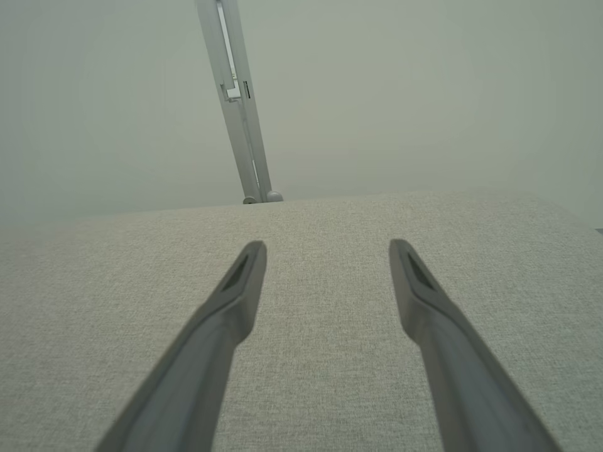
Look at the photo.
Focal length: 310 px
Query: In this picture, how far from the camera is pixel (182, 29)? Round it.
Result: Approximately 22 inches.
Query: How far from the camera would you say pixel (193, 299) is? Round it.
Result: Approximately 11 inches.
Query: Range to pixel (210, 252)? Round it.
Result: Approximately 14 inches.
Query: Give the depth of pixel (421, 92) relative to the camera. Round it.
Result: Approximately 24 inches.
Query: What depth does the camera see pixel (472, 257) at? Round it.
Result: Approximately 12 inches.
Query: What's the z-distance of pixel (467, 228) from the camera? Round it.
Result: Approximately 14 inches.
